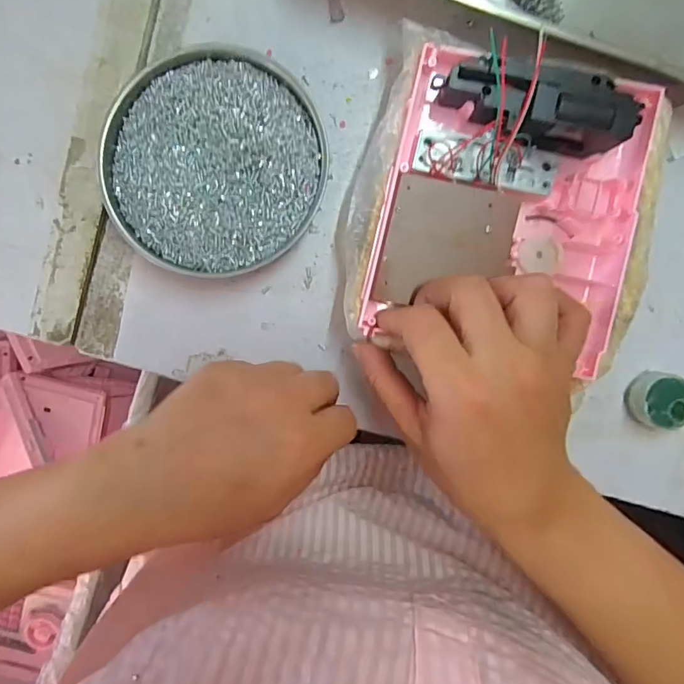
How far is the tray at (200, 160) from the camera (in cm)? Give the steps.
Edges: (213, 44), (213, 278)
Physical size ≈ 14.7 cm
Size in pixels = 278 - 44 = 234 px
Focal length ≈ 490 px
Distance from the camera = focal length * physical size / size in pixels = 490 * 14.7 / 234 = 30.8 cm
